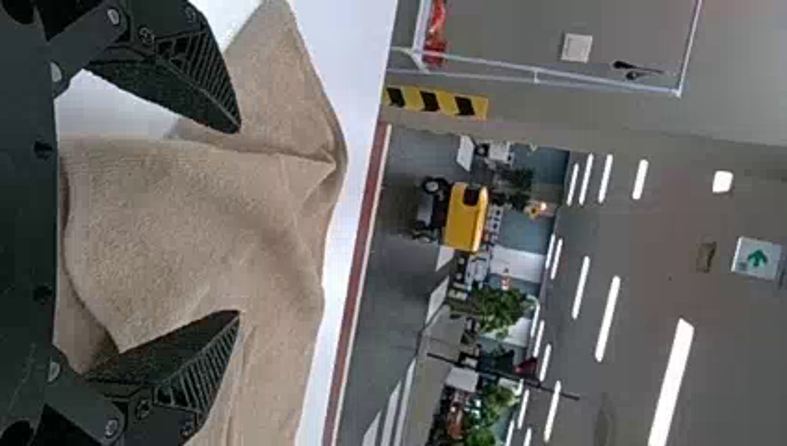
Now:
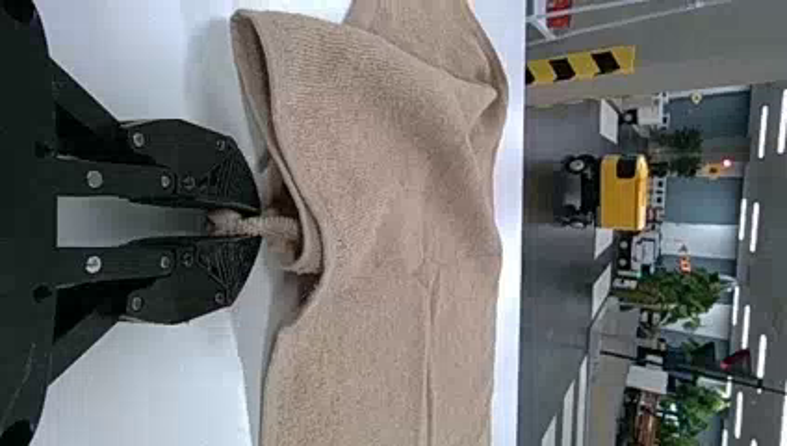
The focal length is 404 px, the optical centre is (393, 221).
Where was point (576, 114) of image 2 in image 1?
[438, 140]
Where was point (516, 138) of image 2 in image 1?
[361, 181]
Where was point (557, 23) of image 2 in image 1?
[430, 61]
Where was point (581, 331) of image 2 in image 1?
[415, 335]
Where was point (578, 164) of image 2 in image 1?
[433, 185]
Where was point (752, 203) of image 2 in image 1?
[558, 239]
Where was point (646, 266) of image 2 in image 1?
[476, 282]
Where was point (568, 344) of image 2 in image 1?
[402, 346]
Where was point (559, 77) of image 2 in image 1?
[426, 108]
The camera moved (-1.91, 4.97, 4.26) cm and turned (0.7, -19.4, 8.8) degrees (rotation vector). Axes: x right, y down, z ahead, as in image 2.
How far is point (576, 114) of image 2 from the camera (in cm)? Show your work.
In image 1: (438, 140)
Lens distortion: small
With the camera's turn undone = (438, 140) rotated by (-0.7, 19.4, -8.8) degrees = (572, 120)
Shift in y = 120 - 114 = 6 px, too small to triangulate
Depth ≈ 472.6 cm
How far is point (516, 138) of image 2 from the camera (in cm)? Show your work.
In image 1: (361, 181)
Lens distortion: small
With the camera's turn undone = (361, 181) rotated by (-0.7, 19.4, -8.8) degrees = (494, 180)
Shift in y = 180 - 138 = 42 px
Pixels from centre = 180 - 221 = -41 px
Depth = (focal length * move down - pixels from centre * move ahead) / shift = (404 * 4.97 - (-41) * 4.26) / 42 = (2007.88 - (-174.66)) / 42 = 2182.54 / 42 = 52.0 cm
